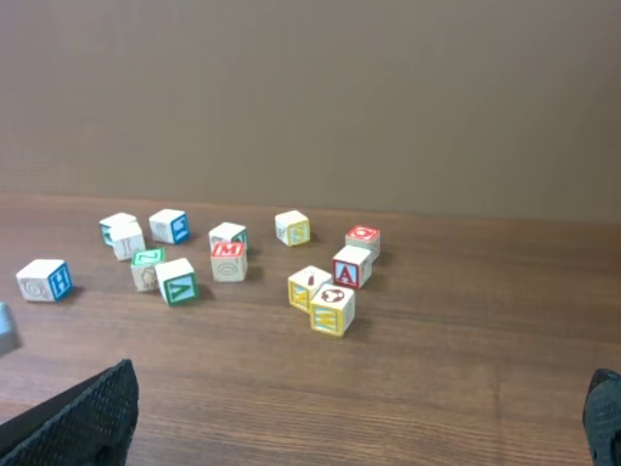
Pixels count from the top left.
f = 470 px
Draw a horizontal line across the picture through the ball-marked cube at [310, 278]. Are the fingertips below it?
yes

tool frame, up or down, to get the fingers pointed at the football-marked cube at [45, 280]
down

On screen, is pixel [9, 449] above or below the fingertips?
below

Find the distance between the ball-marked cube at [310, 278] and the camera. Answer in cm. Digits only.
42.9

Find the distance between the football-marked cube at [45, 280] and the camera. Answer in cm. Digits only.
43.1

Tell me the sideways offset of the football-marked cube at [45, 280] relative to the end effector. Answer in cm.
29.8 left

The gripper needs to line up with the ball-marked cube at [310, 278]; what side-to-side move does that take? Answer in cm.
4.9 left

